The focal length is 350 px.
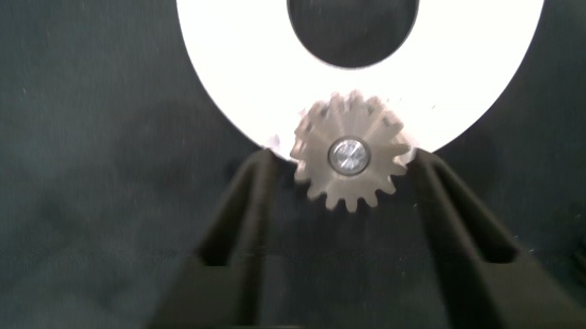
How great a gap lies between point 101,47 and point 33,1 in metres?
0.032

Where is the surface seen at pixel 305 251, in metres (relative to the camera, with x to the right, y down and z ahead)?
(0.006, 0.044, 0.174)

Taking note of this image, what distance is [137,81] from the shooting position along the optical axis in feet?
0.523

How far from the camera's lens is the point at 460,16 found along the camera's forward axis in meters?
0.128

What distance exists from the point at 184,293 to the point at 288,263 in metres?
0.111

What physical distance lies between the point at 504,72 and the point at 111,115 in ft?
0.559

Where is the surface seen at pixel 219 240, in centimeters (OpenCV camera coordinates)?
(-1.7, 1.8, 8.3)

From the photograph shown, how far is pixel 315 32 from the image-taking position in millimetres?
142

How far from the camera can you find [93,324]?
209mm

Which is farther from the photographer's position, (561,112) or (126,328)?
(126,328)

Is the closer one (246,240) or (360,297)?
(246,240)

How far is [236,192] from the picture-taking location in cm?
9.8

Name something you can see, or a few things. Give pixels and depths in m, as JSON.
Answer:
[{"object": "seated gear", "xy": [350, 152], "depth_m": 0.112}]

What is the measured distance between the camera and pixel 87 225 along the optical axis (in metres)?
0.188

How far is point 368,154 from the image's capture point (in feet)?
0.365

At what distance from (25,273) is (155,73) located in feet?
0.482

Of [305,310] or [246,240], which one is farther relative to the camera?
[305,310]

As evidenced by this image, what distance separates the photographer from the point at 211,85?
5.81 inches
